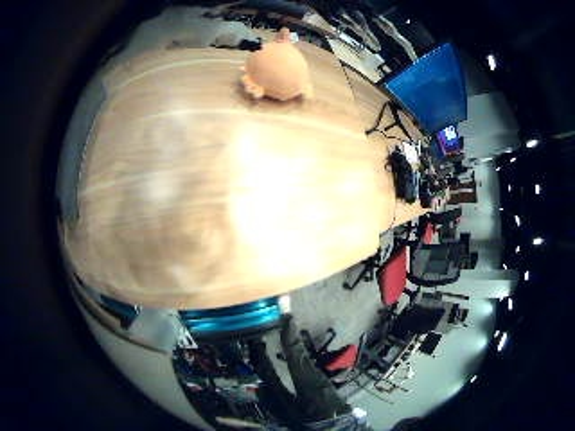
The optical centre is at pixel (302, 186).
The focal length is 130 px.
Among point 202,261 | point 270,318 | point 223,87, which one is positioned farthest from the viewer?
point 270,318

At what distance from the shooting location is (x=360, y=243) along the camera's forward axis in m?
0.290

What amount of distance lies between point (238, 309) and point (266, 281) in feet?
0.433

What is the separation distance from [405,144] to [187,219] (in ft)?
3.106

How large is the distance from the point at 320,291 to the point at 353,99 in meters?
1.433

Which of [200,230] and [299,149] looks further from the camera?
[299,149]

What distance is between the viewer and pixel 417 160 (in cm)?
69.8

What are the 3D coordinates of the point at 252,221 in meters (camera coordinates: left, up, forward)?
(0.070, -0.037, 0.192)

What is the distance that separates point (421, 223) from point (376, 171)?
1924 mm

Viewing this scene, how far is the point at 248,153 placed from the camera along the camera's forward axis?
0.200 metres

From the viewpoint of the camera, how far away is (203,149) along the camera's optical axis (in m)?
0.169

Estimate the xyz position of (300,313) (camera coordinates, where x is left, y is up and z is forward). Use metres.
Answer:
(-0.014, -1.083, 0.998)

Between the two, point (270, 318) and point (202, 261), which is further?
point (270, 318)

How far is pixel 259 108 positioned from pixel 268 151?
90 mm

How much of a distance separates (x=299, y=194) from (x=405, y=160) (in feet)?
1.772

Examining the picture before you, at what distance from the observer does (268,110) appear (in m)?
0.222

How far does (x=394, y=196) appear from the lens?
0.474 meters

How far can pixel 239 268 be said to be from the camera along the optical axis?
0.576ft

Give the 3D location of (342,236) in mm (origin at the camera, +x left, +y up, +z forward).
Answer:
(-89, -82, 266)

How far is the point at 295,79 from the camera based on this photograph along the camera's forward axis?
178 mm

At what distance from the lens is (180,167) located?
0.152m

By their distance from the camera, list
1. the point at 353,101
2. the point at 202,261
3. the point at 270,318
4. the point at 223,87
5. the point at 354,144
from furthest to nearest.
1. the point at 353,101
2. the point at 354,144
3. the point at 270,318
4. the point at 223,87
5. the point at 202,261
